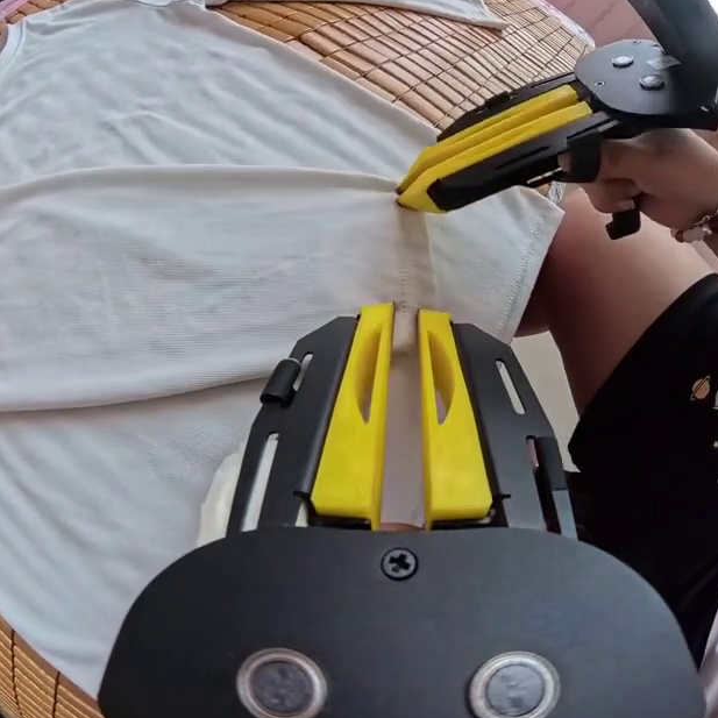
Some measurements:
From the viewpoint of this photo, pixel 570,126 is 0.092 m away.
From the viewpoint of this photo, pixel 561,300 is 0.258 m away.
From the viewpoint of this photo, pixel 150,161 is 0.159 m away.
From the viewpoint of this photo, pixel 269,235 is 0.169 m away.
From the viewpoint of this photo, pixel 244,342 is 0.158 m away.
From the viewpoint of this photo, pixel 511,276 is 0.200 m away.
